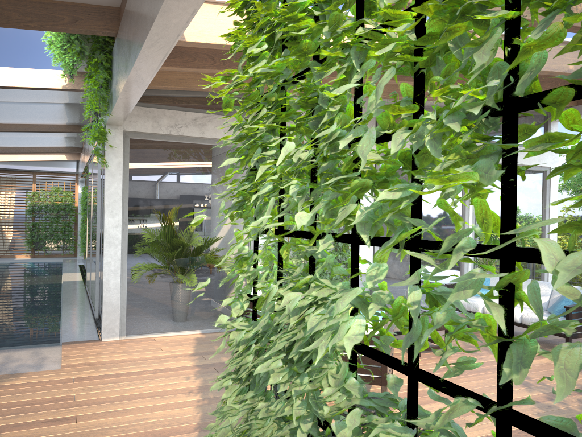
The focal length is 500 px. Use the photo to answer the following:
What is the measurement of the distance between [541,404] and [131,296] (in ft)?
15.7

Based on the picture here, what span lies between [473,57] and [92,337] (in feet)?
22.3

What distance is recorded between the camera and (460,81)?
685 cm

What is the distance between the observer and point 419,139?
811 millimetres

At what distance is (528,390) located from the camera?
478 cm

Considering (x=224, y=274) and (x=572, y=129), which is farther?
(x=224, y=274)

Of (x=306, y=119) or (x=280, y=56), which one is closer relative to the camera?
(x=306, y=119)

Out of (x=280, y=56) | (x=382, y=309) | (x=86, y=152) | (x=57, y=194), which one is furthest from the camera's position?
(x=57, y=194)

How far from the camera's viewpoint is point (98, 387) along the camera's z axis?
4616 millimetres

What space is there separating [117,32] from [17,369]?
11.7 feet

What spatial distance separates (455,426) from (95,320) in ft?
25.0

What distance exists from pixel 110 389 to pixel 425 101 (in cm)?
440

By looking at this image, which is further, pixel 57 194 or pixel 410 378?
pixel 57 194

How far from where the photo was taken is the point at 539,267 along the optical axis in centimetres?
953

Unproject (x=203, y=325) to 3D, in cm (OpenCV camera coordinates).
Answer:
(-119, 146, 689)

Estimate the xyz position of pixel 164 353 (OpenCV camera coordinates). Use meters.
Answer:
(-1.45, 1.55, 5.80)

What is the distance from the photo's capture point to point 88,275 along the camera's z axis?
10.2m

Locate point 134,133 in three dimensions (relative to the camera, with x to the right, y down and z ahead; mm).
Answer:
(-2003, -1087, 6449)

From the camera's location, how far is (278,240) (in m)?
1.43

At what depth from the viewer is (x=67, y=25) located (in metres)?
4.89

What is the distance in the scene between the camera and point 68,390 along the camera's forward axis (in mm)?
4527

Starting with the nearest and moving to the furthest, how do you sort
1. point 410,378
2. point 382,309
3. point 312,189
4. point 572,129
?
point 572,129
point 410,378
point 382,309
point 312,189

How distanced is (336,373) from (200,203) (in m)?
5.94
